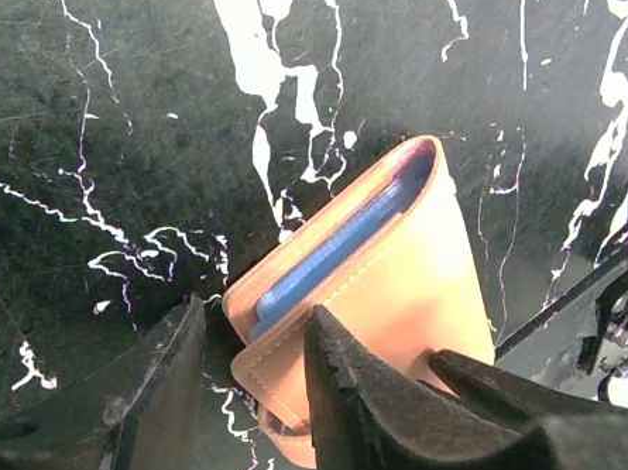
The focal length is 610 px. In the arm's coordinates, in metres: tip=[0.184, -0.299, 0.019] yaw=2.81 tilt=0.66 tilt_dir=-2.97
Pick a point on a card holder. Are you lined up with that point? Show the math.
Card holder: at (374, 260)
Spot straight below the gripper: (238, 300)
Offset right in the image ≈ 0.031 m
Offset up in the image ≈ 0.008 m
Image right, in the arm's axes = (cos(yaw), sin(yaw)) = (cos(2.81), sin(2.81)) = (-0.946, 0.326)
Image up, in the arm's axes = (-sin(yaw), cos(yaw)) = (-0.326, -0.946)
Move = offset right × image right + offset up × image up = 0.031 × (-0.946, 0.326) + 0.008 × (-0.326, -0.946) = (-0.032, 0.003) m
Goal = tip + move = (0.184, -0.299) + (-0.032, 0.003) = (0.152, -0.296) m
Length of the move = √((-0.032)² + 0.003²) = 0.032 m
Lined up (within 0.02 m)? 0.032 ≥ 0.02, so no
